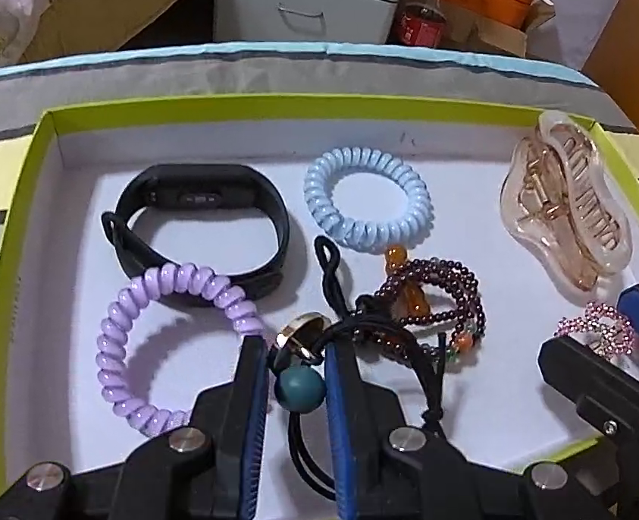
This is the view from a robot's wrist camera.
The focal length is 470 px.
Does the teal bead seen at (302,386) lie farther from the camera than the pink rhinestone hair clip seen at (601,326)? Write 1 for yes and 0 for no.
0
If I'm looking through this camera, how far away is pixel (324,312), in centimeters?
16 cm
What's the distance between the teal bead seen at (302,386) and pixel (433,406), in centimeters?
5 cm
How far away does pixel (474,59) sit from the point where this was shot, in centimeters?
29 cm
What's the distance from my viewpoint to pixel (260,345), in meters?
0.11 m
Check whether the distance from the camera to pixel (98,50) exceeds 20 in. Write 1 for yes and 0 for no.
1
